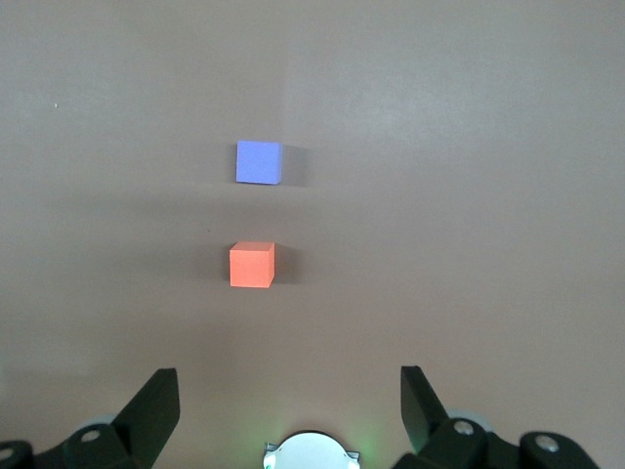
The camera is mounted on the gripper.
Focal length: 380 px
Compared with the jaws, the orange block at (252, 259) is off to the left.
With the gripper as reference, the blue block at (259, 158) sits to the left.
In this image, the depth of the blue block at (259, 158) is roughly 55.8cm.
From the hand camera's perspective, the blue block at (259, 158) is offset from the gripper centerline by 12.7cm up.
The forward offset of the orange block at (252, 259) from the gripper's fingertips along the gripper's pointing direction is 42.8cm.
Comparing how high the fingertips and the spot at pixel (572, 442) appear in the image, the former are higher.
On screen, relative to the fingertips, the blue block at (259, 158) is higher.
